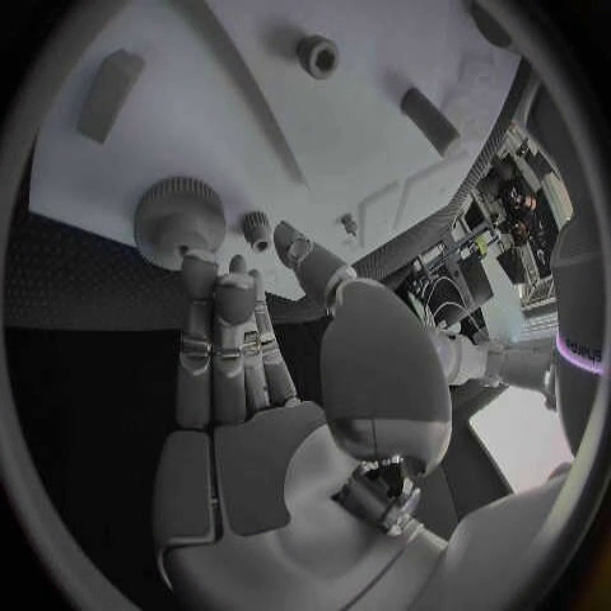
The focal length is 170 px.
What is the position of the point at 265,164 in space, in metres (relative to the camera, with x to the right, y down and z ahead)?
(-0.022, -0.070, 0.092)

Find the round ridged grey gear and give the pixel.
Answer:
[177, 220]

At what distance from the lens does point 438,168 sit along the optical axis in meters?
0.150

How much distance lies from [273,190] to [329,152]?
0.145ft

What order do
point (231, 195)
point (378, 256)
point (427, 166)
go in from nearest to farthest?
1. point (231, 195)
2. point (427, 166)
3. point (378, 256)

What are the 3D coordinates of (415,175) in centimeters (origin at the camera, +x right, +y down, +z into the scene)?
(13.3, -12.0, 15.0)

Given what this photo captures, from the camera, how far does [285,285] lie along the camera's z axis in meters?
0.276

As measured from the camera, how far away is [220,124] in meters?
0.061

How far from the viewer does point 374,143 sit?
3.84 inches

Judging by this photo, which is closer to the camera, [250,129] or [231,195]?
[250,129]

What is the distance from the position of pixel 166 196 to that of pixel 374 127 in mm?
131

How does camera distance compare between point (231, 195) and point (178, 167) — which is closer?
point (178, 167)

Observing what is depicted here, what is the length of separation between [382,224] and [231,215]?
20.1 cm

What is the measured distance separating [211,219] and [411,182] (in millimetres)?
207

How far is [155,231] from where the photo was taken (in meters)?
0.073

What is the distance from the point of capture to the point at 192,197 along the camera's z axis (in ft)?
0.242

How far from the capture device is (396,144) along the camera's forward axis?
10.5 cm

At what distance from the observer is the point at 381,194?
0.159m
